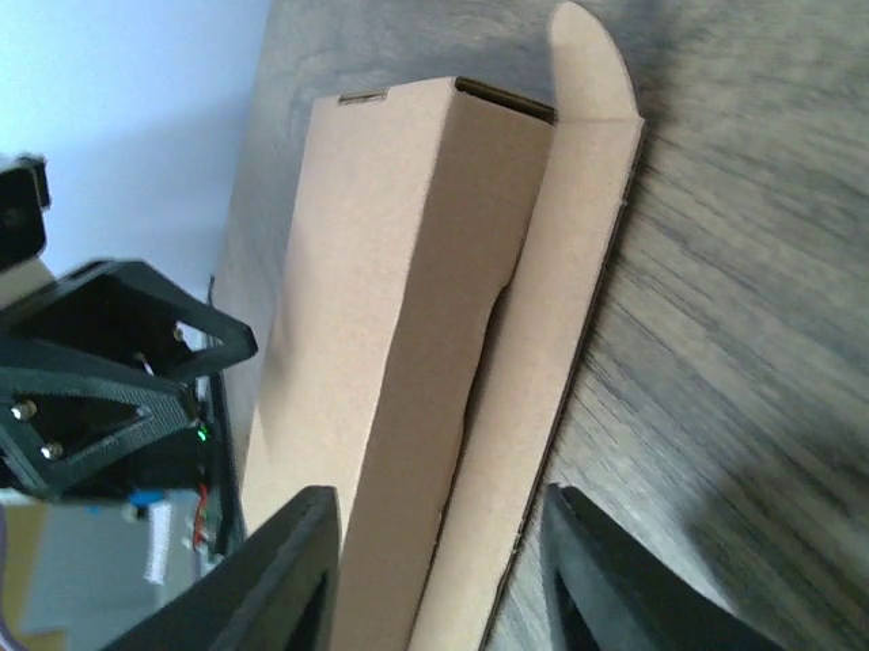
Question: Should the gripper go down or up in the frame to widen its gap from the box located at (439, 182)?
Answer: Down

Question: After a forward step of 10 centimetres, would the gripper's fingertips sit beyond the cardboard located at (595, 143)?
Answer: Yep

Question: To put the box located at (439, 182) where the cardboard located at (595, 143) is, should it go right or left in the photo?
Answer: Right

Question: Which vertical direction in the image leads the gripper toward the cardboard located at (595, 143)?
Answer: Up

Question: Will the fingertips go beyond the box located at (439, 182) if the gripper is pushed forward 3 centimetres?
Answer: Nope

